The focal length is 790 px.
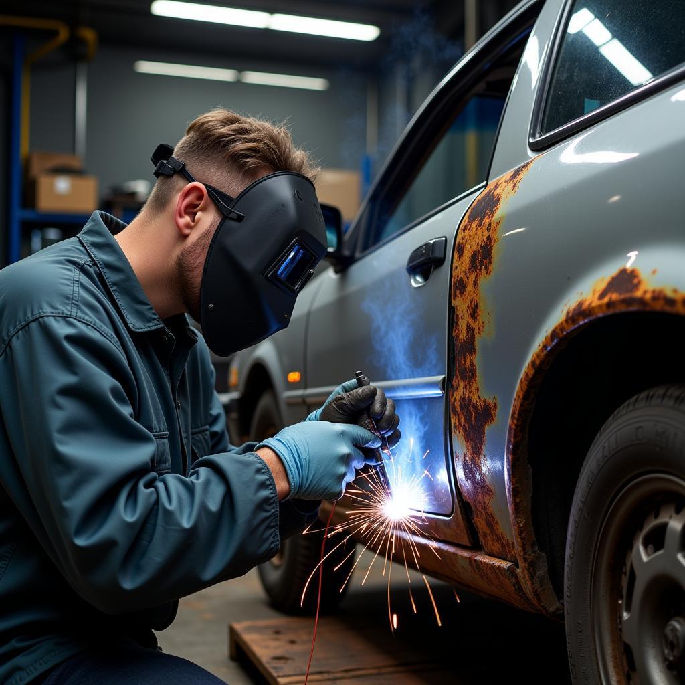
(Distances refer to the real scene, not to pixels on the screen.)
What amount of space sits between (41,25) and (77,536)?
30.6 feet

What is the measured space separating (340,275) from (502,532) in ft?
4.41

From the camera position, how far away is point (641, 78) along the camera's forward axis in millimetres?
1537

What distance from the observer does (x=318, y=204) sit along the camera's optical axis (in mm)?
1997

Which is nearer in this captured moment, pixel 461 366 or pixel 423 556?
pixel 461 366

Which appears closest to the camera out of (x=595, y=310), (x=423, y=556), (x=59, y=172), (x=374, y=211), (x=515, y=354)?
(x=595, y=310)

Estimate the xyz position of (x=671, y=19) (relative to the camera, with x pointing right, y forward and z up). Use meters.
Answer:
(0.65, 1.57, 0.64)

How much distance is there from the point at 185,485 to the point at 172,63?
32.3 feet

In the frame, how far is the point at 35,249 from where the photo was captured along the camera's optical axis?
901 cm

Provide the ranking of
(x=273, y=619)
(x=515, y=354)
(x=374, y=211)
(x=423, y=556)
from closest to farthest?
(x=515, y=354)
(x=423, y=556)
(x=374, y=211)
(x=273, y=619)

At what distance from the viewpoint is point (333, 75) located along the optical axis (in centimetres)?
1094

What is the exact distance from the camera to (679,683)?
125 centimetres

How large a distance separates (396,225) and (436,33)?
99.2 inches

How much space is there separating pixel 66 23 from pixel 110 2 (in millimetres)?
793

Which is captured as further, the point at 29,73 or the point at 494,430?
the point at 29,73

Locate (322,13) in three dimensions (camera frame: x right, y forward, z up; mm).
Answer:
(-236, 9133, 3807)

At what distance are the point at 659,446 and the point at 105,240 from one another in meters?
1.17

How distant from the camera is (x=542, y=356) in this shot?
1.54 m

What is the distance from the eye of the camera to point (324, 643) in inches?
109

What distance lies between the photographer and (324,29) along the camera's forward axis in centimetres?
956

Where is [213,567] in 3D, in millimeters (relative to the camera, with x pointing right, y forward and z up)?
(-236, 1448, -412)

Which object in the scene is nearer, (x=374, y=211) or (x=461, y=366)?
(x=461, y=366)

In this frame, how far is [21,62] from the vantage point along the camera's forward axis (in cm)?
929
